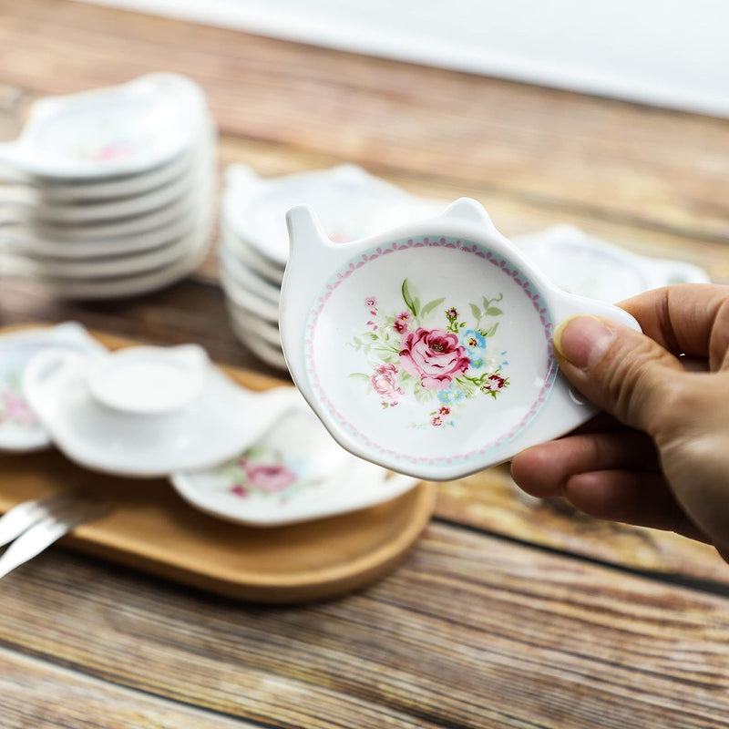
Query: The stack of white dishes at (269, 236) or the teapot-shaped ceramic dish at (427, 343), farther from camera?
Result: the stack of white dishes
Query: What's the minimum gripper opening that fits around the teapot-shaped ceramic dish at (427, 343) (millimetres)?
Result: 103 millimetres
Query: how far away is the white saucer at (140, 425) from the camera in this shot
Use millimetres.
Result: 575 millimetres
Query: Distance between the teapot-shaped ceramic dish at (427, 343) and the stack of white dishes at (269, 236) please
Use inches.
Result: 7.6 inches
